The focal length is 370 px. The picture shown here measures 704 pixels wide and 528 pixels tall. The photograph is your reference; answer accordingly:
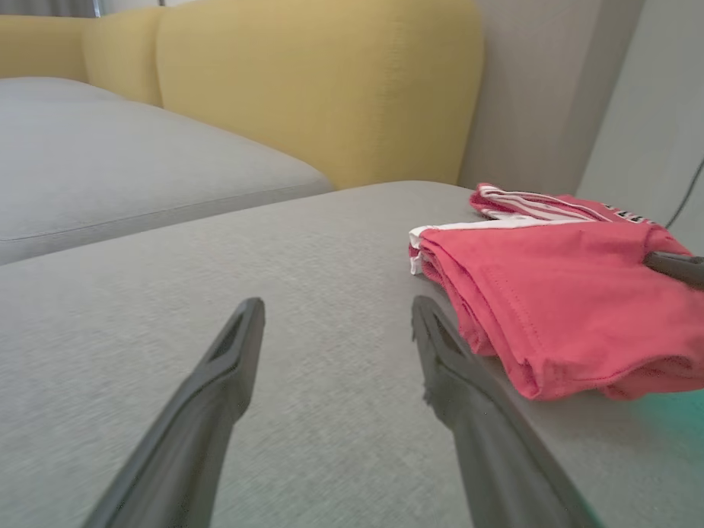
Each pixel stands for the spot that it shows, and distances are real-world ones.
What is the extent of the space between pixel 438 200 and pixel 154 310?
14.73 inches

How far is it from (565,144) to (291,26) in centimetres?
61.5

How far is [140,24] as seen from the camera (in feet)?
4.466

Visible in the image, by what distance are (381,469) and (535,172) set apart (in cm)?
80.6

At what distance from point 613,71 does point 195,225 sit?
3.077 feet

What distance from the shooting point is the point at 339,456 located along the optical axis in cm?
15.6

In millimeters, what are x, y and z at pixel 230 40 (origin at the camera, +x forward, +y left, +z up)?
(932, 304, 562)

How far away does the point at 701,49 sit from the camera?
2.487ft

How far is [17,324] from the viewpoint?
20.4 cm

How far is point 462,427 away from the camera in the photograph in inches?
2.99

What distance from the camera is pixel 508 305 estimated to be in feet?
0.656

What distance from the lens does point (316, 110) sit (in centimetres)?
76.0

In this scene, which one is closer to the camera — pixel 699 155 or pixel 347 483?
pixel 347 483

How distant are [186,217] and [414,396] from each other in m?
0.456

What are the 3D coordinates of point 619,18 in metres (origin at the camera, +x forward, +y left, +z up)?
(0.731, -0.517, 0.476)

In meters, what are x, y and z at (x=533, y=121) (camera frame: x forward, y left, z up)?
(0.781, -0.371, 0.292)

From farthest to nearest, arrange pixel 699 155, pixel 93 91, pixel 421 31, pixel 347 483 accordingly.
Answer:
pixel 93 91, pixel 699 155, pixel 421 31, pixel 347 483

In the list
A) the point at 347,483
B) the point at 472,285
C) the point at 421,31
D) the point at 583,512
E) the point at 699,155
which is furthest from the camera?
the point at 699,155

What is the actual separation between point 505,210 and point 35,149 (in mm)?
767

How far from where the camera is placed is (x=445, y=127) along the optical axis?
78.4 centimetres

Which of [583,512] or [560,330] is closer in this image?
[583,512]

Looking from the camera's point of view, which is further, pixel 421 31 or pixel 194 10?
pixel 194 10

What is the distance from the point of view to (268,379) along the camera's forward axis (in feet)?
0.609
